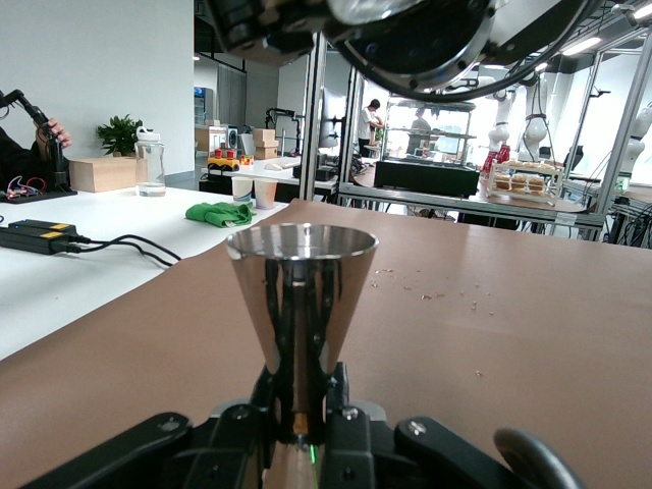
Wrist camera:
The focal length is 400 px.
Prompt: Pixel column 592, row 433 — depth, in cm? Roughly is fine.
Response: Roughly 37 cm.

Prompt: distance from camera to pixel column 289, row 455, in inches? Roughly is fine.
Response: Roughly 6 in.

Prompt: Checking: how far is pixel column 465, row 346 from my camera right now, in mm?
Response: Roughly 501 mm.

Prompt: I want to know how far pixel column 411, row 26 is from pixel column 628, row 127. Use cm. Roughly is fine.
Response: Roughly 183 cm.

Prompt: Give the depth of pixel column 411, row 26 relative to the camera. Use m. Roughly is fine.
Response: Roughly 0.29 m.

